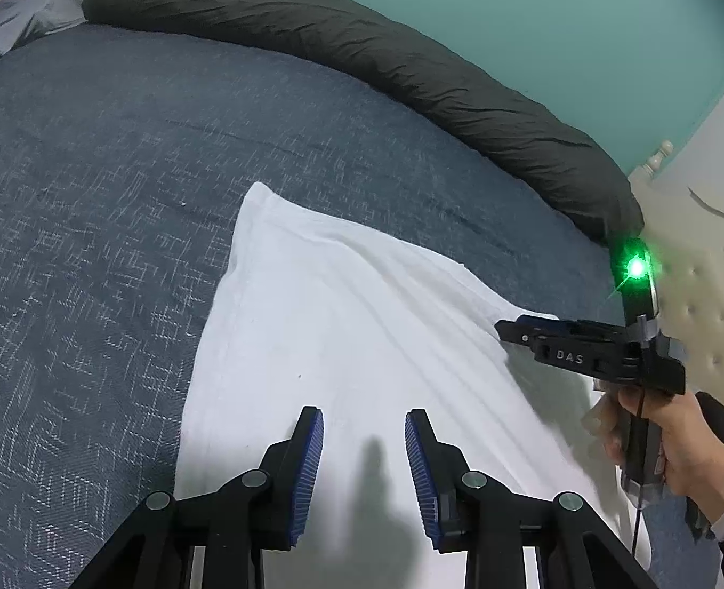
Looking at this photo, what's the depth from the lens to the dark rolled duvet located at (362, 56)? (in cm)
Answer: 54.7
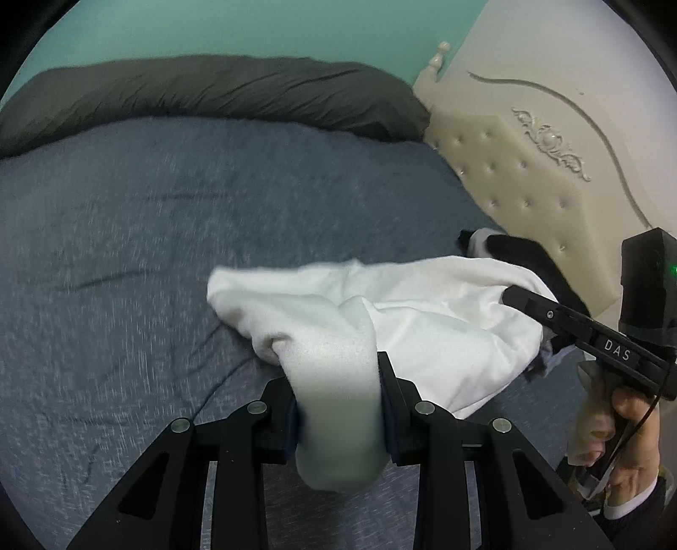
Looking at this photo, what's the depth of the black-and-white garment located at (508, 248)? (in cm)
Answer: 47.8
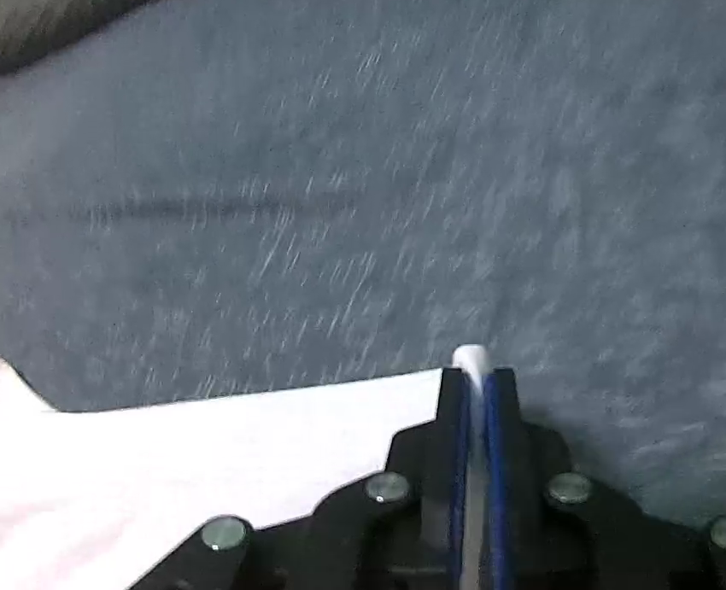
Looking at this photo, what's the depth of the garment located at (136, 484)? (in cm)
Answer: 21.9
